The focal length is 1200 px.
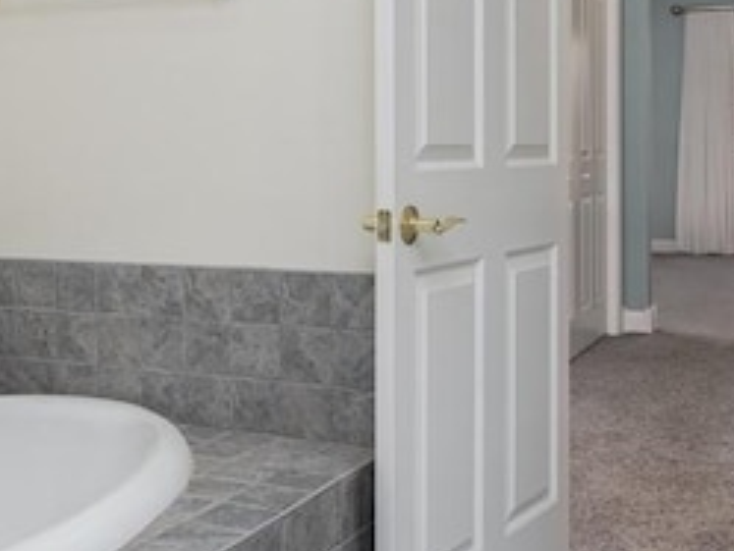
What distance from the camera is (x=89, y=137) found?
8.41 feet

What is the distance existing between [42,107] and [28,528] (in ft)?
3.01

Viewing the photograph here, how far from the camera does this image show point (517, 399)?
260cm

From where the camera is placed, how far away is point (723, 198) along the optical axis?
434 inches

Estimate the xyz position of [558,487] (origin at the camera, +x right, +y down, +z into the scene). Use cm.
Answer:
(44, 49, 288)

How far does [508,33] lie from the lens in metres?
2.48

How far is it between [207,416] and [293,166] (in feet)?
1.78

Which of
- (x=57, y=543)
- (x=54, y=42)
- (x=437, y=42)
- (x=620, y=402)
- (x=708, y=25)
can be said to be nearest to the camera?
(x=57, y=543)

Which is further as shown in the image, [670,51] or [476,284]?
[670,51]

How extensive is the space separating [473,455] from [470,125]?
2.11ft

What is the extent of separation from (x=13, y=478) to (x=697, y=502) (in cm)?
219

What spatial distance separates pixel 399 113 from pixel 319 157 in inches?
13.3

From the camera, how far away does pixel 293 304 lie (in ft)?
7.82

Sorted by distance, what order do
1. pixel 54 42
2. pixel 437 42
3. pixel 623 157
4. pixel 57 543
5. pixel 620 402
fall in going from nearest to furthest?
pixel 57 543 → pixel 437 42 → pixel 54 42 → pixel 620 402 → pixel 623 157

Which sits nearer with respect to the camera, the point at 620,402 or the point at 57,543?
the point at 57,543

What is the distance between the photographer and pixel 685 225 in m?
11.2

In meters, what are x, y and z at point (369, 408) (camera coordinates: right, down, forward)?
(0.00, 0.25, 2.33)

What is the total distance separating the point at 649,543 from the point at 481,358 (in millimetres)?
1190

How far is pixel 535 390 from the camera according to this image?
106 inches

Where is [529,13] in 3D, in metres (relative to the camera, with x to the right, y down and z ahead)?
(0.35, -0.57, 2.60)

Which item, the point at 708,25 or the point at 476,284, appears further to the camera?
the point at 708,25

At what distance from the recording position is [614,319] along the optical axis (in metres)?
6.80

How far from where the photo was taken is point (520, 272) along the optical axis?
2.59 m
